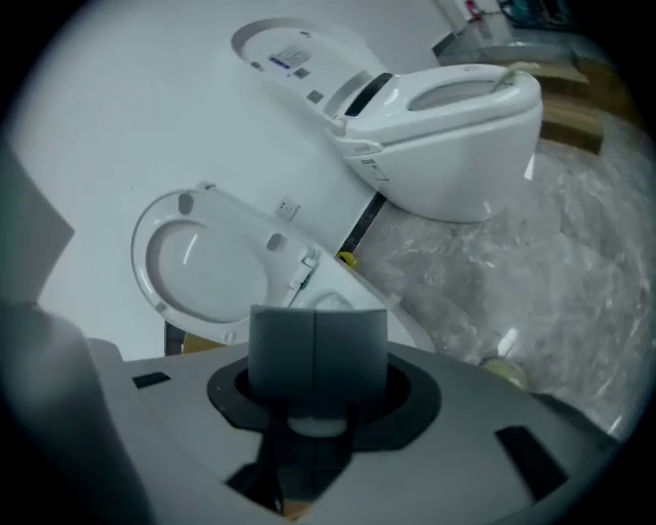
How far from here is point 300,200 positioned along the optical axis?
2.060 feet

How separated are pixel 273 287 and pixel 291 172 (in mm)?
459

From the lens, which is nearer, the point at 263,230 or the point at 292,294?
the point at 263,230

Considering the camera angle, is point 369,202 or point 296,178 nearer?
point 296,178

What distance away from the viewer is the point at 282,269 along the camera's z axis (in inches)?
14.01

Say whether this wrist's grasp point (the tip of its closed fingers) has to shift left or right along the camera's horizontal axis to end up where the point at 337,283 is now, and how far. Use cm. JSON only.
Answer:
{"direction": "right", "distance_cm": 2.8}

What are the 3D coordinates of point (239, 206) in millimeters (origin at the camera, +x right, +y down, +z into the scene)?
(-172, -105, 270)

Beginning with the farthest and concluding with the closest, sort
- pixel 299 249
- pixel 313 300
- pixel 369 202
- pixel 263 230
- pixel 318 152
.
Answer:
pixel 369 202, pixel 318 152, pixel 313 300, pixel 299 249, pixel 263 230

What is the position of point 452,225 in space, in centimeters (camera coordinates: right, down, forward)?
(49.1, -14.0, 50.6)

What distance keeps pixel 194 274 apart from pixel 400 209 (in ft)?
2.81

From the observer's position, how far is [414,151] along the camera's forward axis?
0.30 m

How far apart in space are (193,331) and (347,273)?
43.4cm

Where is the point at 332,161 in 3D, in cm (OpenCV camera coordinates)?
(2.2, -43.2, 60.9)

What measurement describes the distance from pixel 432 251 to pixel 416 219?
0.587 ft

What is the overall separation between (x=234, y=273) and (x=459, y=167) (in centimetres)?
58.8

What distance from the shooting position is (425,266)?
54.4cm

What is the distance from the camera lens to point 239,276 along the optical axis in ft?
1.08

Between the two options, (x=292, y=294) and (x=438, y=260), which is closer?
(x=292, y=294)

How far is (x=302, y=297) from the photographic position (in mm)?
396

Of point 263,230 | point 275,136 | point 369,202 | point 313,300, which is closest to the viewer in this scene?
point 263,230

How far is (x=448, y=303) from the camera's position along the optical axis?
17.20 inches

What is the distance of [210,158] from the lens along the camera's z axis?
1.333 feet

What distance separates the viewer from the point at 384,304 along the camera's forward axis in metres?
0.24

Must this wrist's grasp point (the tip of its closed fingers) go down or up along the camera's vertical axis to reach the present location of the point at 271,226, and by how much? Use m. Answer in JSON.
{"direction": "up", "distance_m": 0.123}

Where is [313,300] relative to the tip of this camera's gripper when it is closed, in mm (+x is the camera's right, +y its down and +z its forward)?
(-31, 52, 286)

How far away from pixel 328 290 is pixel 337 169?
1.828ft

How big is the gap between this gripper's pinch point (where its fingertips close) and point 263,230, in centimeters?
25.6
